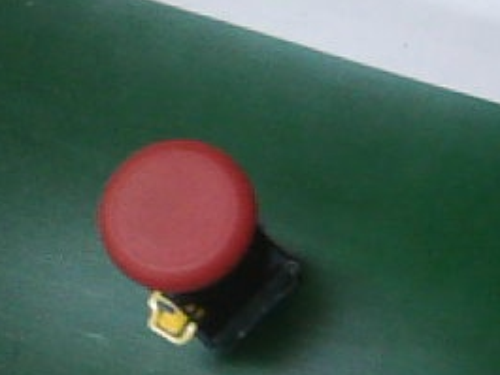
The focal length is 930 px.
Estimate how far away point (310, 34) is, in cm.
40.2
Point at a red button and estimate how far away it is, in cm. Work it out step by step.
Location: (180, 206)
Endpoints: (123, 270), (232, 161)
Apparent size = √((232 - 123)² + (270 - 161)²) = 154 px
True size ≈ 3.7 cm
Distance from the camera = focal length × true size / apparent size = 930 × 3.7 / 154 = 22.3 cm
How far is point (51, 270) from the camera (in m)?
0.296
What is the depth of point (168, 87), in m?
0.314
